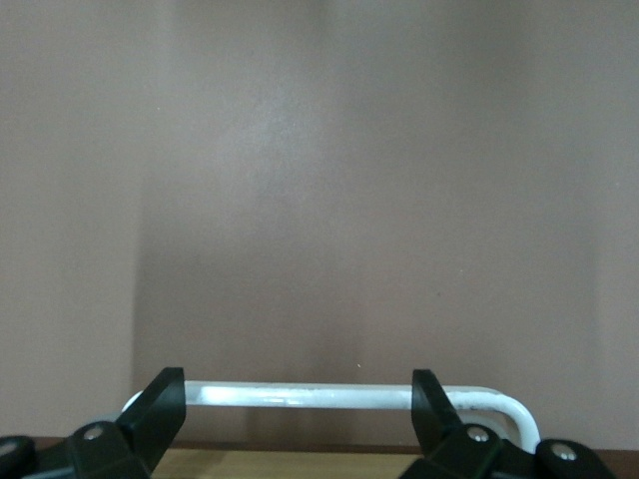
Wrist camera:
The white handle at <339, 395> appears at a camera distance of 6 inches.
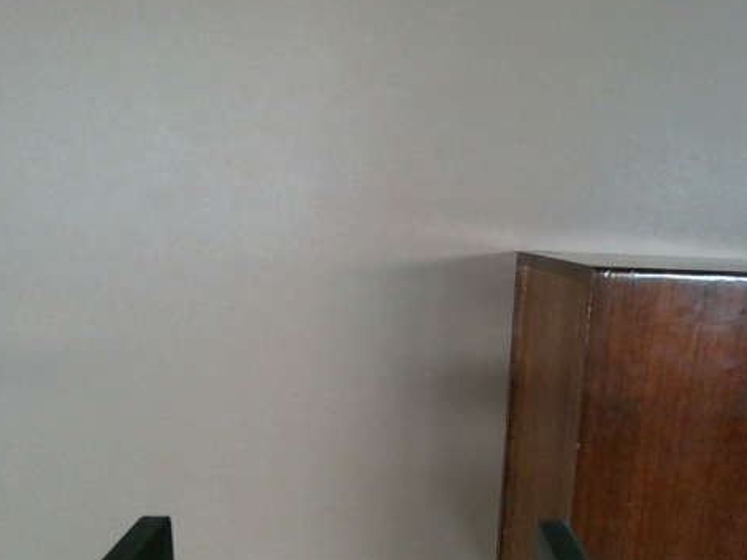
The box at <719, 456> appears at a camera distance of 15 inches.
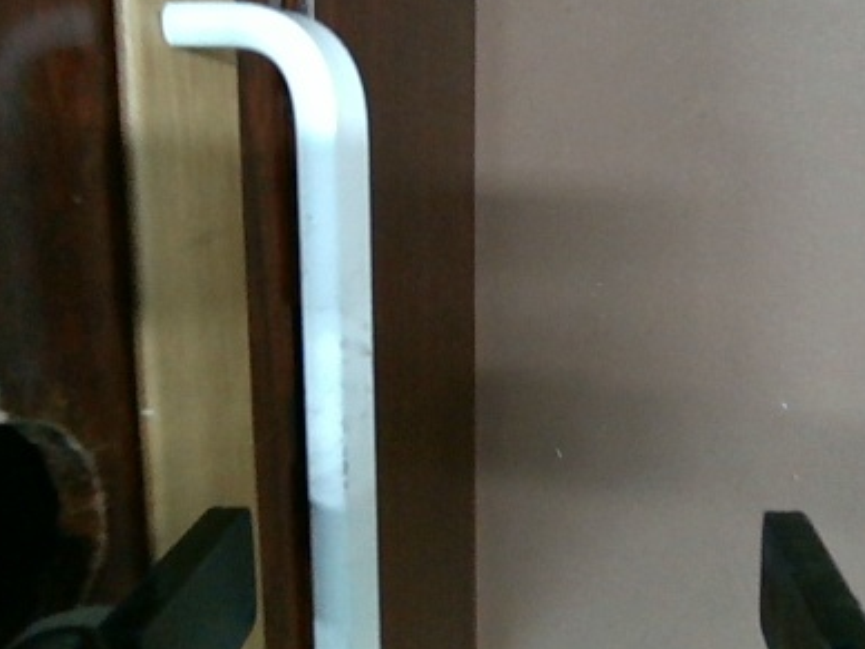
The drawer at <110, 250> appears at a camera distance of 5 inches.
